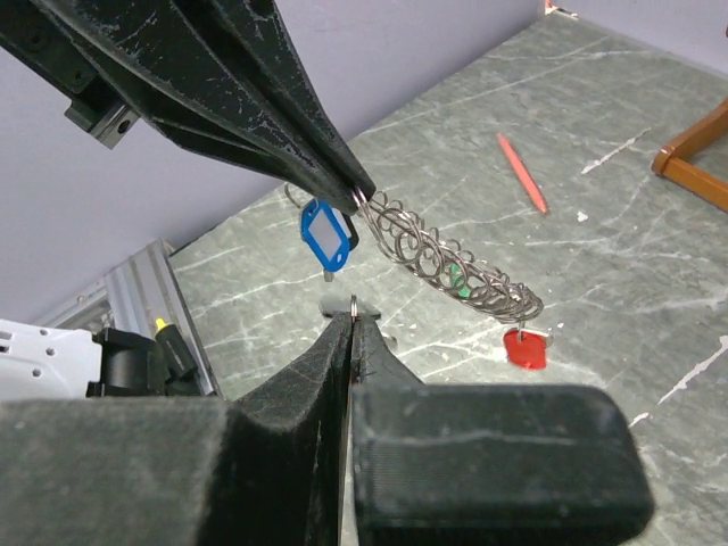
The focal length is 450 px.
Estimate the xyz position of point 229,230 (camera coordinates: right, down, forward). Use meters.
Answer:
(-0.202, -0.056, 0.629)

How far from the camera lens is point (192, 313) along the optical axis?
563 mm

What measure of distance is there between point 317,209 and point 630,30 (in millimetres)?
668

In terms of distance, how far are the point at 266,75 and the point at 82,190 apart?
1.767 ft

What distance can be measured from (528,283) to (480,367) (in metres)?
0.104

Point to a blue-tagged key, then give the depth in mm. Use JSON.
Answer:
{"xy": [327, 233], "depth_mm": 221}

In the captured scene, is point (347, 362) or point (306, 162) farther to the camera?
point (306, 162)

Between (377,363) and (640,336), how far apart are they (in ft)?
1.292

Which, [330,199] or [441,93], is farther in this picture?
[441,93]

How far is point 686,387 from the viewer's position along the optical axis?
0.373 m

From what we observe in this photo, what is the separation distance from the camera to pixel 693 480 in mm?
337

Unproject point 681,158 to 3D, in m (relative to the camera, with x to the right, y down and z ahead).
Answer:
(0.336, -0.121, 0.481)

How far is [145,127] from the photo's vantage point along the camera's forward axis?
54.6cm

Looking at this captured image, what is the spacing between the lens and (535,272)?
1.537 ft

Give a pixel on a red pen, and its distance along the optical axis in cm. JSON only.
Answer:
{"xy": [522, 171], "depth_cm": 54.1}

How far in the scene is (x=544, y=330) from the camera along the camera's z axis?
0.432 metres

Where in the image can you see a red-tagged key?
[526,349]

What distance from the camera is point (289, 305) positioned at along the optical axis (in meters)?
0.529

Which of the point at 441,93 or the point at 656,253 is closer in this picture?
the point at 656,253

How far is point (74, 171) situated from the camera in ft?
1.756

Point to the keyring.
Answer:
(446, 259)
